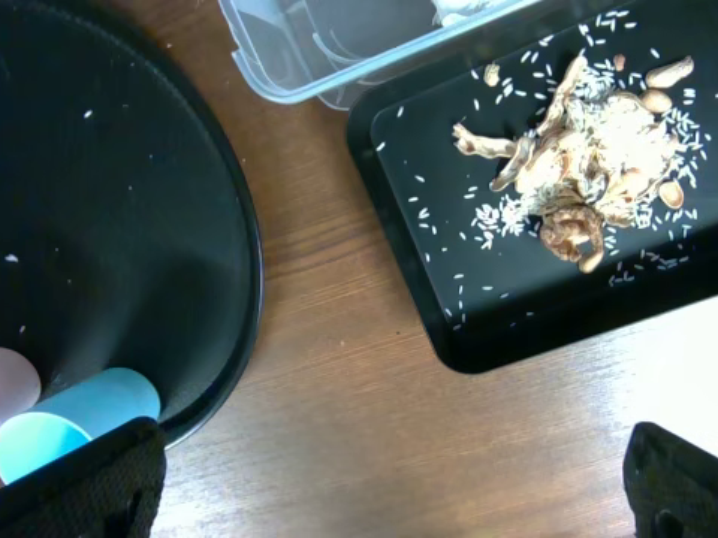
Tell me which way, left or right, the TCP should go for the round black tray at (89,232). Left
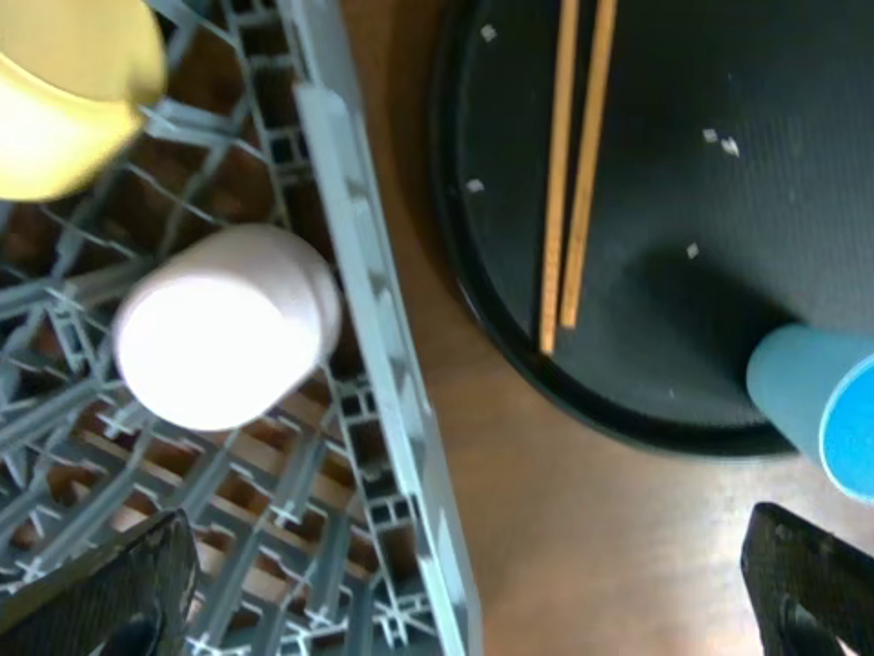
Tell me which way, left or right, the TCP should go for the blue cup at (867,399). Right
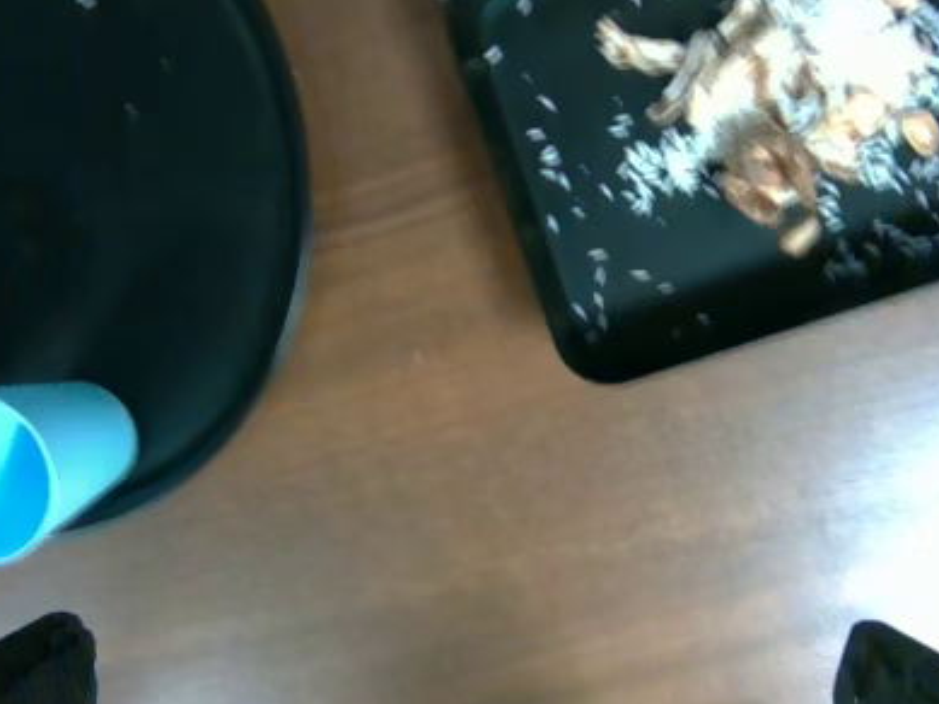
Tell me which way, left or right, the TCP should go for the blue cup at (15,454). Left
